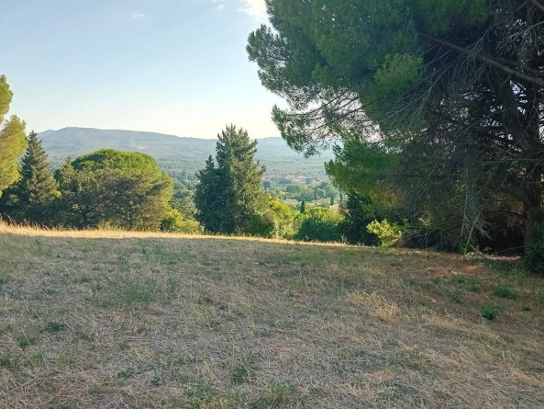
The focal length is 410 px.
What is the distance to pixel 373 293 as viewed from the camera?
19.1ft

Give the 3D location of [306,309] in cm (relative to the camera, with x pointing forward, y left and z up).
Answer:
(511, -44, -132)

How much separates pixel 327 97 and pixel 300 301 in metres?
3.41

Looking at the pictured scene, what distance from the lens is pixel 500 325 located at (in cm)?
486

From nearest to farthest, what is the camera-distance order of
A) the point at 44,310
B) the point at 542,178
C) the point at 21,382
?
1. the point at 21,382
2. the point at 44,310
3. the point at 542,178

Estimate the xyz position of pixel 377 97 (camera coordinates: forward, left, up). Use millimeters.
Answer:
(5916, -1520, 1534)

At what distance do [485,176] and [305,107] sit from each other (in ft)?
10.6

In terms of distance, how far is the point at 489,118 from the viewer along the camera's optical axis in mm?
6534

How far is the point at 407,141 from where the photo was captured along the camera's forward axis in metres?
6.33

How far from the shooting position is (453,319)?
4.94 meters

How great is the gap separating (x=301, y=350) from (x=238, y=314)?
1234 millimetres

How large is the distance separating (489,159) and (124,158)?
3700 centimetres

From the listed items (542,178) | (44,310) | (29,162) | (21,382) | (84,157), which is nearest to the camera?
(21,382)

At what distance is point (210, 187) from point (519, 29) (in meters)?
25.8

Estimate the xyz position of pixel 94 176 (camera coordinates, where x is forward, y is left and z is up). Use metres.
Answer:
(29.32, 12.85, 1.99)

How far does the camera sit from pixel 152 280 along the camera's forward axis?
6.02 m

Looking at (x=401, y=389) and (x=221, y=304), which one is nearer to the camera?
(x=401, y=389)

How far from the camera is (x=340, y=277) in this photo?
274 inches

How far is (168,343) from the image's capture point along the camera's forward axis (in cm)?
381

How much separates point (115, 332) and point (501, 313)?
15.6 ft

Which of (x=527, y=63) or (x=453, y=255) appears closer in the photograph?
(x=527, y=63)

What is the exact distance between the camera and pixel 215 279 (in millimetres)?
6390
